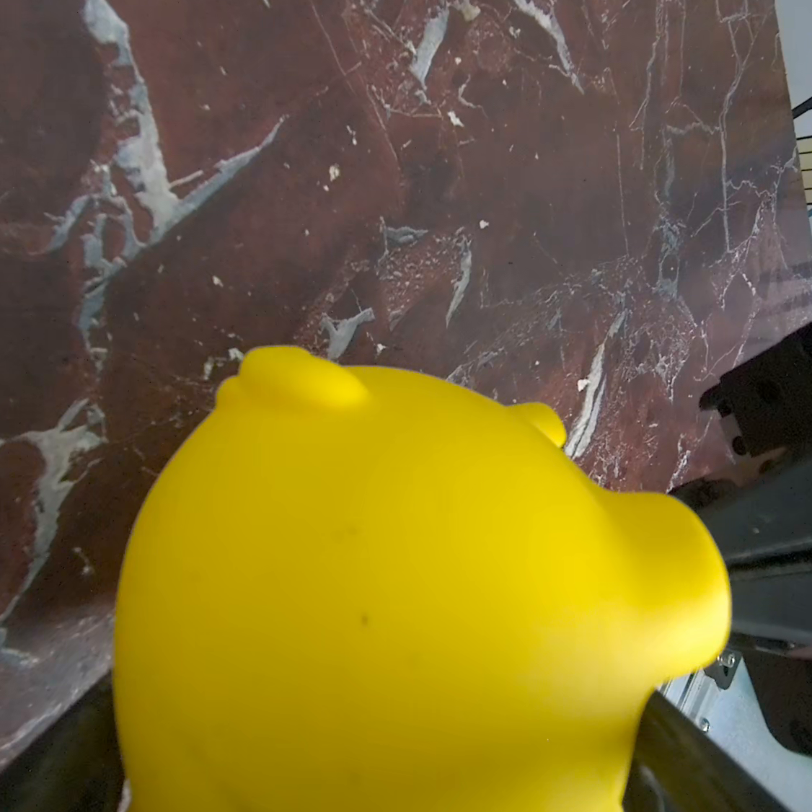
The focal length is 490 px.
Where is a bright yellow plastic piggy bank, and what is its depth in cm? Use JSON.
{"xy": [407, 620], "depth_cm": 6.7}
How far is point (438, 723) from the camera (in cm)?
6.6
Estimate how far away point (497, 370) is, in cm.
22.2
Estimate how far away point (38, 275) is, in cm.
12.4
